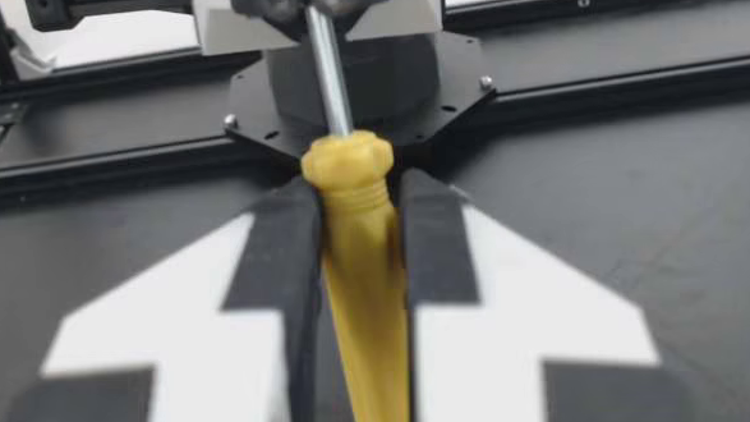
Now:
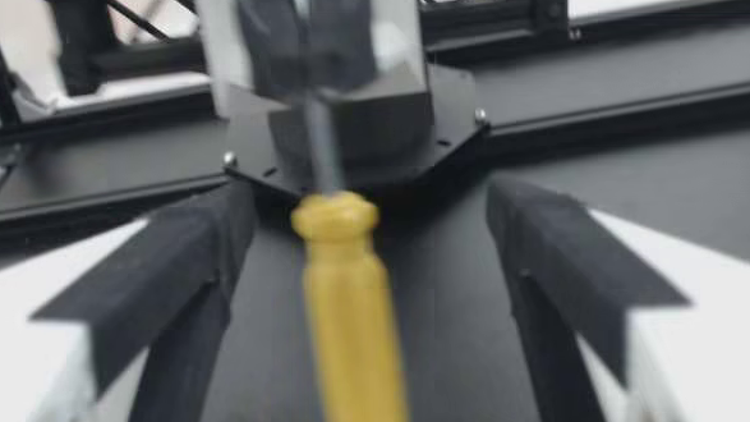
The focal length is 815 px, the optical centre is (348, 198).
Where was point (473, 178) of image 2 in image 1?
[478, 145]
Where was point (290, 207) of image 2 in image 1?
[292, 171]
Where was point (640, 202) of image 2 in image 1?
[647, 172]
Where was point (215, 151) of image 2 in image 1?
[215, 113]
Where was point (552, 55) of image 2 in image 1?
[560, 23]
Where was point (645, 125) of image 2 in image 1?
[654, 95]
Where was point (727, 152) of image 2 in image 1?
[736, 124]
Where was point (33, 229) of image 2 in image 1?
[31, 188]
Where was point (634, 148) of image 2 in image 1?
[642, 118]
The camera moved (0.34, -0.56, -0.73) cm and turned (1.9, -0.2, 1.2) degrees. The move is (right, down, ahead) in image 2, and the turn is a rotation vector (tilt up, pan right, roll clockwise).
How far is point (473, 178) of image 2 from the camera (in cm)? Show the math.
In image 1: (478, 145)
Lens distortion: small
Corrected for the turn = (478, 145) rotated by (-1.9, 0.2, -1.2) degrees = (480, 169)
Shift in y = 169 − 178 = -9 px, too small to triangulate
Depth ≈ 57.3 cm
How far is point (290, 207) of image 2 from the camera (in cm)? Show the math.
In image 1: (292, 171)
Lens distortion: small
Corrected for the turn = (292, 171) rotated by (-1.9, 0.2, -1.2) degrees = (295, 199)
Shift in y = 199 − 207 = -8 px, too small to triangulate
Depth ≈ 57.2 cm
